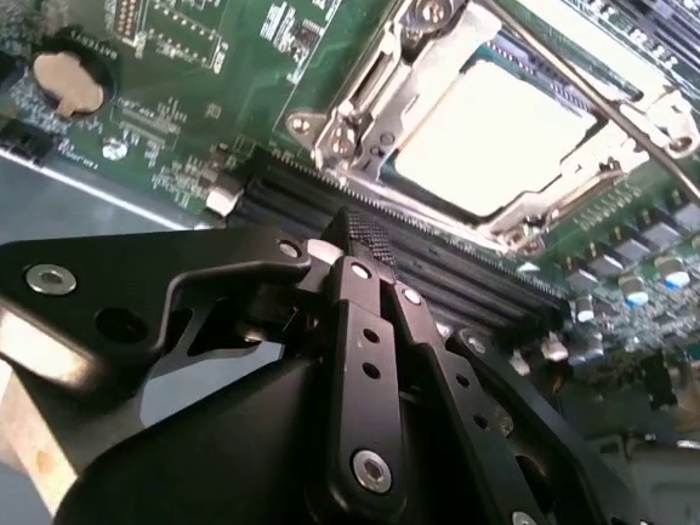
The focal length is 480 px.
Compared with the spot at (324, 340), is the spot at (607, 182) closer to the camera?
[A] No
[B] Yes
A
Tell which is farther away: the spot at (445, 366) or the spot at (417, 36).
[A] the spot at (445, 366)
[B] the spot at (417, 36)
B
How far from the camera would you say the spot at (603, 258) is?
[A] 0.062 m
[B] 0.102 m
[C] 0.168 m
C
